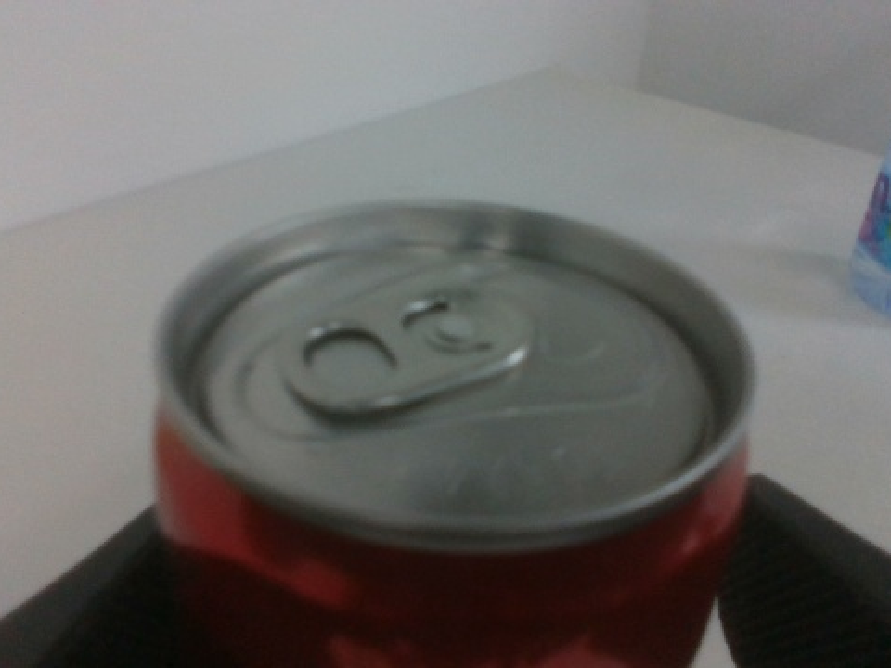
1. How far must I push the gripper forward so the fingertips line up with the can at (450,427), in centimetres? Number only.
13.2
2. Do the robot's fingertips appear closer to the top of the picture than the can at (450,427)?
no
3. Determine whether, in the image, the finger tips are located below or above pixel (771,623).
above
